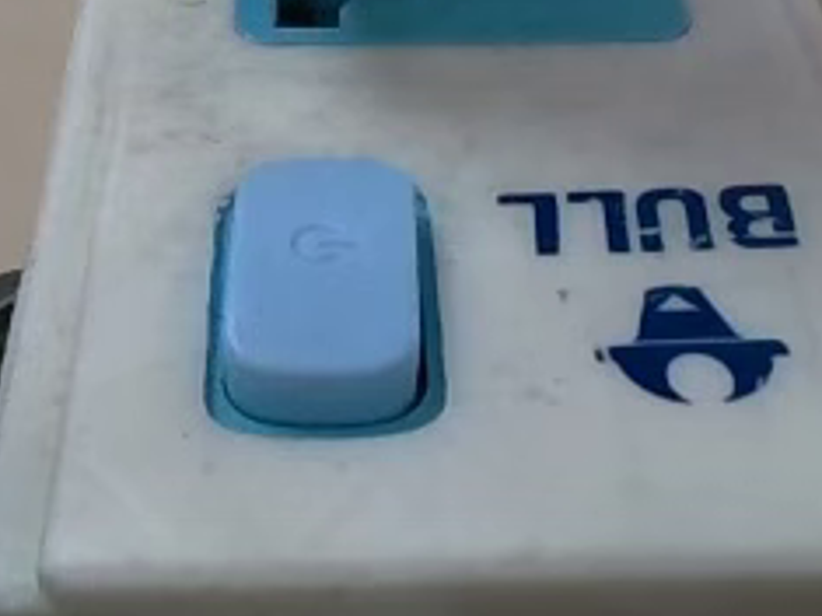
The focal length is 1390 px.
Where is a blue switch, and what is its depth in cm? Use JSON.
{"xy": [323, 236], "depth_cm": 7.5}
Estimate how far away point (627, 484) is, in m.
0.067
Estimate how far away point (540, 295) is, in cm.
7.5
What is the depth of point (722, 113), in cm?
8.7
